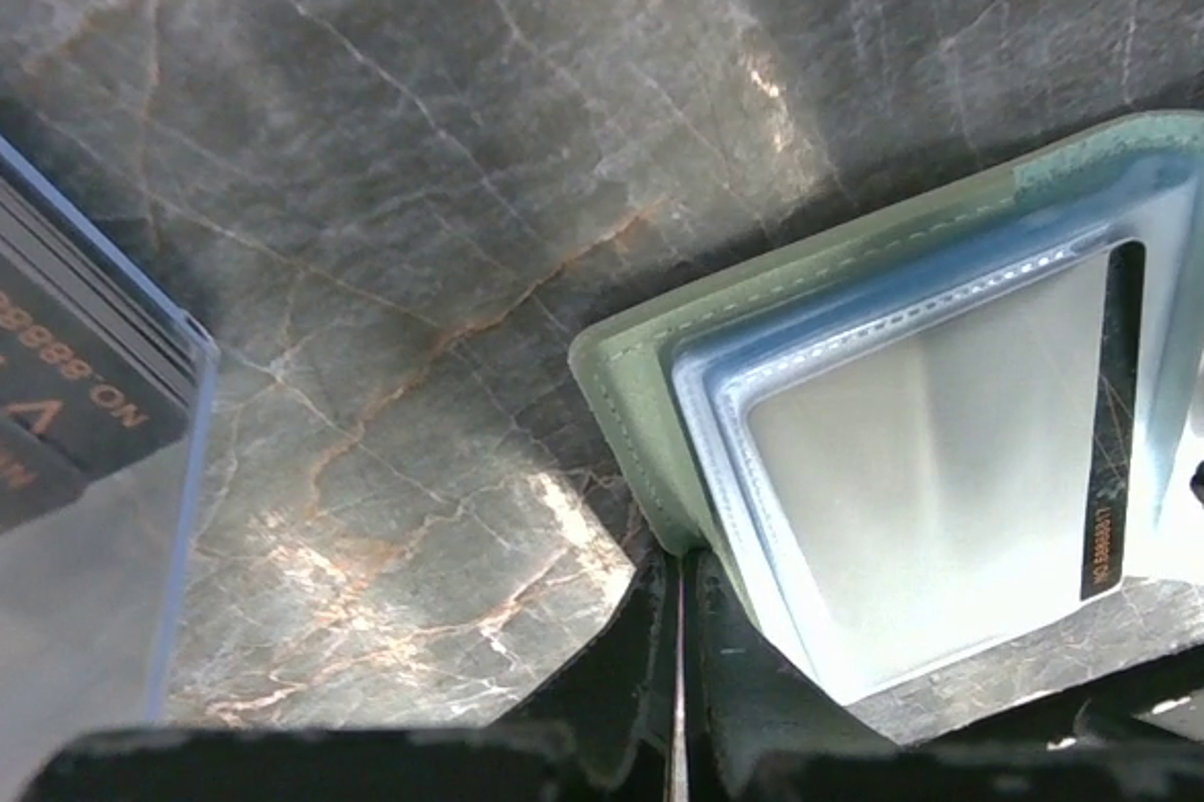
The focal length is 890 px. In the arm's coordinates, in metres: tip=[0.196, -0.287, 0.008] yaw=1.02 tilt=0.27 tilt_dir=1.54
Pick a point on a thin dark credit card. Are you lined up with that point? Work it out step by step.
Thin dark credit card: at (1116, 375)
Spot straight below the gripper: (678, 559)
Error right in the image ≈ 0.066 m
Error up in the image ≈ 0.034 m
Image right, in the arm's axes = (cos(yaw), sin(yaw)) = (cos(1.02), sin(1.02)) = (0.523, 0.852)
Image up, in the arm's axes = (-sin(yaw), cos(yaw)) = (-0.852, 0.523)
Move = error right × image right + error up × image up = 0.066 × (0.523, 0.852) + 0.034 × (-0.852, 0.523) = (0.006, 0.074) m
New position = tip + move = (0.196, -0.287) + (0.006, 0.074) = (0.202, -0.213) m
Distance to move = √(0.006² + 0.074²) = 0.074 m
Lined up (within 0.02 m)? 0.074 ≥ 0.02, so no
